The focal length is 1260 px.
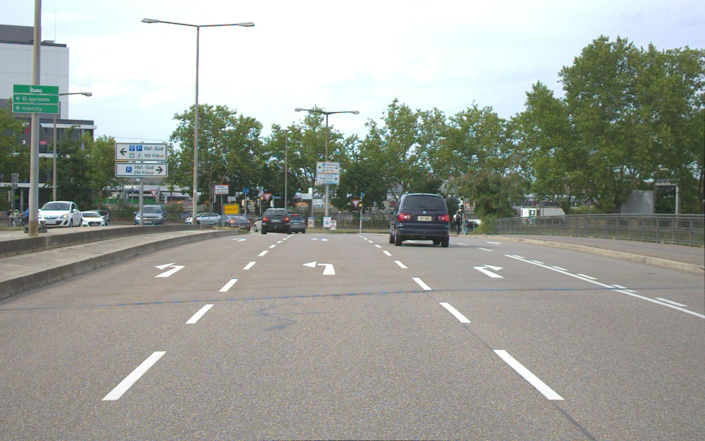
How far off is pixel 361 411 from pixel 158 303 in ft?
30.5

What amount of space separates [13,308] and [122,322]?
2797mm

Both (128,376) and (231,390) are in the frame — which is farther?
(128,376)

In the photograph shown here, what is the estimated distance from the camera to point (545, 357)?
12085 mm

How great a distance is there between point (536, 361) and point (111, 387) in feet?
13.3

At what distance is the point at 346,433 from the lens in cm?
823

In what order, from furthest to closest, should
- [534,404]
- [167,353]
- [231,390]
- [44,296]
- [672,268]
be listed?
[672,268] > [44,296] > [167,353] > [231,390] > [534,404]

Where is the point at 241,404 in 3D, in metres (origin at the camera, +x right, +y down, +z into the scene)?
(-0.81, 1.40, 9.39)

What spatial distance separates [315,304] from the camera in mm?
17919

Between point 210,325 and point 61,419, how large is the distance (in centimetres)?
627

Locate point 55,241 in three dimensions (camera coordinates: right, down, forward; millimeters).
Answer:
(-6577, 571, 28104)

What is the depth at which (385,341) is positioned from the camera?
13.4 m

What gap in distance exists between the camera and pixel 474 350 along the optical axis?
1269cm

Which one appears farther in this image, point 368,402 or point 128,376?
point 128,376

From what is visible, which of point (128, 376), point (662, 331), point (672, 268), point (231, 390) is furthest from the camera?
point (672, 268)

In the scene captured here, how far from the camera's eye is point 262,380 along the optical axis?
1063cm

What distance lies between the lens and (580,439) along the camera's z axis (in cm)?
808

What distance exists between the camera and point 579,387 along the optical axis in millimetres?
10314

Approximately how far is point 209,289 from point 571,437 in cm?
1252

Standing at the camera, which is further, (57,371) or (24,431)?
(57,371)

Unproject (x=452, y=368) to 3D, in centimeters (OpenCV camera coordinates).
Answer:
(93, 137, 1133)

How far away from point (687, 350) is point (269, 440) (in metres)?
6.50

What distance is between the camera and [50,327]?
14859 mm
